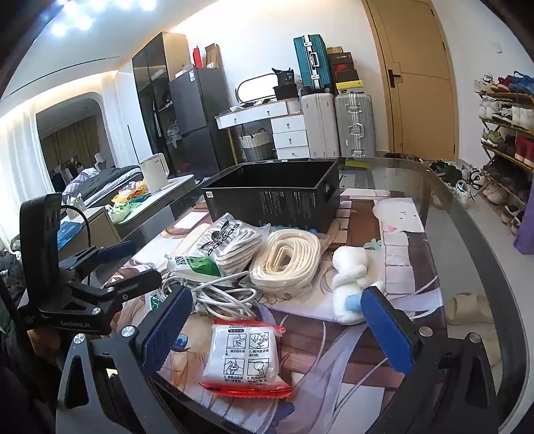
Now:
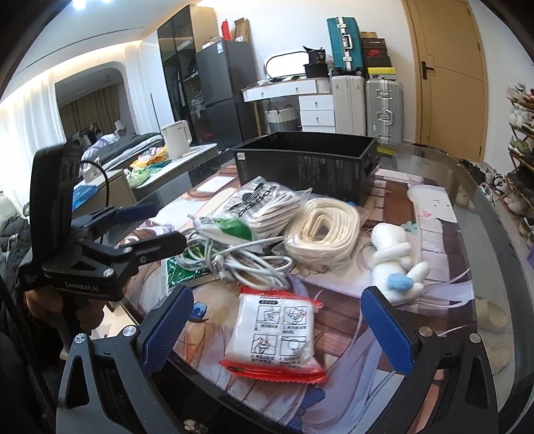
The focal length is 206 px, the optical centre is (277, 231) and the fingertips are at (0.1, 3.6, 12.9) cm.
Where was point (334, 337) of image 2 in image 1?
[300, 356]
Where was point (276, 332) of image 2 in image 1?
[243, 355]
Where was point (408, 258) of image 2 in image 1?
[363, 279]
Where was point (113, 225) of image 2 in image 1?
[97, 264]
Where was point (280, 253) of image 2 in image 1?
[247, 286]
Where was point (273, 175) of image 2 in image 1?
[240, 209]
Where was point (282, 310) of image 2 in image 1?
[247, 337]
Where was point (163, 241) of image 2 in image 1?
[140, 279]
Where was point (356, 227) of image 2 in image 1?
[316, 254]
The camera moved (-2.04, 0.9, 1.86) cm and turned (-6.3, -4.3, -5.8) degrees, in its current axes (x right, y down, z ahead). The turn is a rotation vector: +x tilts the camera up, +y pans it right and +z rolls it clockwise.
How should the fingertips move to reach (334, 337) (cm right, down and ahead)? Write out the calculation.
Same point in image 1: (300, 356)
Lens distortion: too large to triangulate
Depth ~ 12.4 cm
Right of the camera ~ 4.0 cm
Down from the camera ~ 7.3 cm
From the fingertips = (right, down, depth) - fingertips = (4.0, 7.3, 12.4) - (0.1, 3.6, 12.9) = (3.9, 3.7, -0.5) cm
Between the fingers? no
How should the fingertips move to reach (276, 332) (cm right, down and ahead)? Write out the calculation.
Same point in image 1: (243, 355)
Lens distortion: too large to triangulate
Depth ~ 11.0 cm
Right of the camera ~ 0.0 cm
Down from the camera ~ 5.9 cm
From the fingertips = (right, down, depth) - fingertips = (0.0, 5.9, 11.0) - (0.1, 3.6, 12.9) = (-0.1, 2.3, -1.9) cm
Between the fingers? maybe
